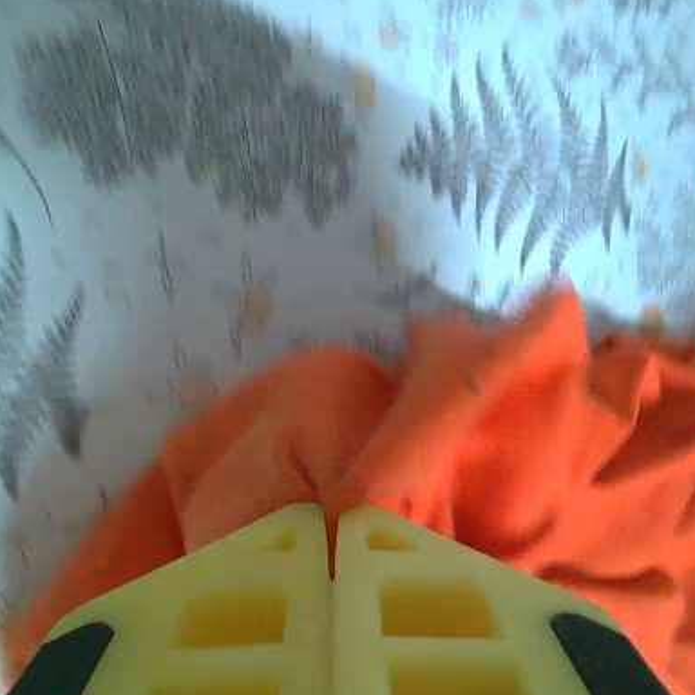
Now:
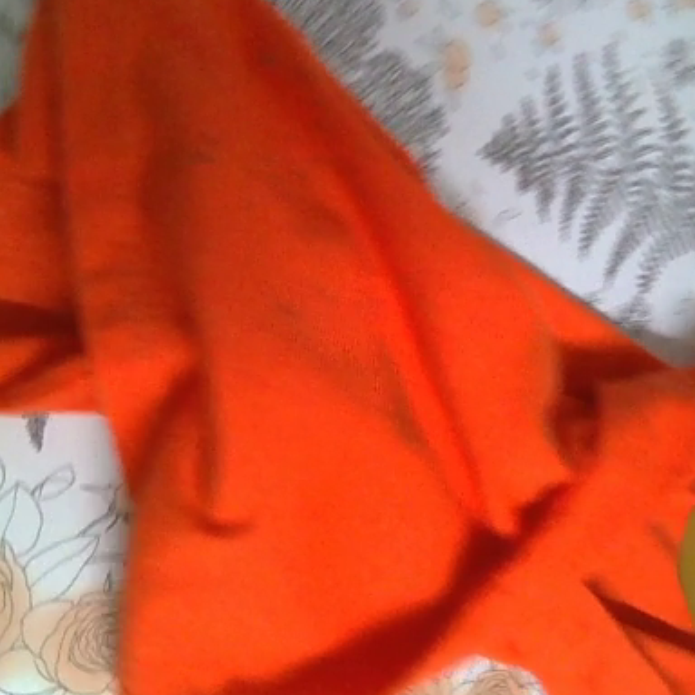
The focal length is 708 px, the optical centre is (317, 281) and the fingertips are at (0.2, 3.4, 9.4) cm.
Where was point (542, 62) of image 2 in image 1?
[444, 74]
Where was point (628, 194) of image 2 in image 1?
[534, 186]
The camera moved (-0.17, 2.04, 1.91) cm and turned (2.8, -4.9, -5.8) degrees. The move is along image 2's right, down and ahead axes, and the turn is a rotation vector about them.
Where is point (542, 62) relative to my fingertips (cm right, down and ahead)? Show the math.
Same point in image 1: (444, 74)
Lens distortion: small
With the camera's turn undone = (444, 74) rotated by (-2.8, 4.9, 5.8) degrees = (524, 124)
Shift in y = 124 - 62 = 62 px
Pixels from centre = 124 - 281 = -157 px
Depth = (focal length * move down - pixels from centre * move ahead) / shift = (708 * 2.04 - (-157) * 1.91) / 62 = (1444.32 - (-299.87)) / 62 = 1744.19 / 62 = 28.1 cm
Right of the camera = (x - centre x) * depth / focal length = (542 - 317) * 28.1 / 708 = 8.9 cm
Down from the camera = (y - centre y) * depth / focal length = (62 - 281) * 28.1 / 708 = -8.7 cm
Offset = (right, down, depth) - fingertips = (8.9, -8.7, 28.1) - (0.2, 3.4, 9.4) = (8.7, -12.1, 18.7) cm
Between the fingers? no
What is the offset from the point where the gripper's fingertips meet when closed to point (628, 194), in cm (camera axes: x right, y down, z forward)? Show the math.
Same point in image 1: (534, 186)
Lens distortion: small
With the camera's turn undone = (534, 186) rotated by (-2.8, 4.9, 5.8) degrees = (608, 245)
Shift in y = 245 - 194 = 51 px
Pixels from centre = 245 - 281 = -36 px
Depth = (focal length * move down - pixels from centre * move ahead) / shift = (708 * 2.04 - (-36) * 1.91) / 51 = (1444.32 - (-68.76)) / 51 = 1513.08 / 51 = 29.7 cm
Right of the camera = (x - centre x) * depth / focal length = (628 - 317) * 29.7 / 708 = 13.0 cm
Down from the camera = (y - centre y) * depth / focal length = (194 - 281) * 29.7 / 708 = -3.6 cm
Offset = (right, down, depth) - fingertips = (13.0, -3.6, 29.7) - (0.2, 3.4, 9.4) = (12.8, -7.0, 20.3) cm
Between the fingers? no
